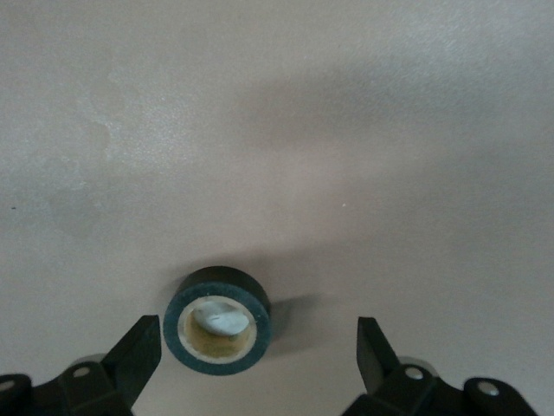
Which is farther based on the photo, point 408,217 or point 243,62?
point 408,217

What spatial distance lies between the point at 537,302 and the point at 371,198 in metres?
0.114

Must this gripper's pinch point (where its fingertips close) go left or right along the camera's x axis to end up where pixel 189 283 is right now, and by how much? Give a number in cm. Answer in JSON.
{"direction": "left", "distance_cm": 3.4}

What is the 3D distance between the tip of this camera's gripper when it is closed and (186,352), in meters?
0.037

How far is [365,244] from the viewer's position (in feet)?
0.568

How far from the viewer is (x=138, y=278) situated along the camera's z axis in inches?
6.92

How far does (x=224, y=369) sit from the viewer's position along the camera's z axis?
0.169 meters

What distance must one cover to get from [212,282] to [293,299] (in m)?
0.047

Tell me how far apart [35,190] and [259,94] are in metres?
0.118

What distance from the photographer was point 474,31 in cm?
14.8

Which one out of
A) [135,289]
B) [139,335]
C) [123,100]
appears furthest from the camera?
[135,289]

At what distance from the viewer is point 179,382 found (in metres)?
0.194

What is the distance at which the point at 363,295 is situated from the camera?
18.1 cm

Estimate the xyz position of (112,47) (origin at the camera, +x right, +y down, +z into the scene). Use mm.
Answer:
(-74, -73, 147)

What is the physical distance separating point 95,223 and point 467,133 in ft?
0.614

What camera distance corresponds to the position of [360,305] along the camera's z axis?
0.182 m

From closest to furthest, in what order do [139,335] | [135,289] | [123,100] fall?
[139,335] → [123,100] → [135,289]

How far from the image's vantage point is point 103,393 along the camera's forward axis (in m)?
0.090

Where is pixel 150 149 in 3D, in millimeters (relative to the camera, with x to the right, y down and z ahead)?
(-61, -29, 158)

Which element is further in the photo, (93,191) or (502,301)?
(502,301)

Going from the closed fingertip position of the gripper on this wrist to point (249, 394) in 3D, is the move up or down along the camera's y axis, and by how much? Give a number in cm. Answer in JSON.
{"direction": "down", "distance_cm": 4.6}

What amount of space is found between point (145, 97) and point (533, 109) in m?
0.181

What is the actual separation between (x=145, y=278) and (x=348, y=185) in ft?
0.378

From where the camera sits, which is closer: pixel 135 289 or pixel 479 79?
pixel 479 79

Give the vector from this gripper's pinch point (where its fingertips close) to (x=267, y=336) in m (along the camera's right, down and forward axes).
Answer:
(0.004, 0.000, 0.002)

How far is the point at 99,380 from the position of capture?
100 millimetres

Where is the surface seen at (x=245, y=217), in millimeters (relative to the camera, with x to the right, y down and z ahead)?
(-17, 3, 168)
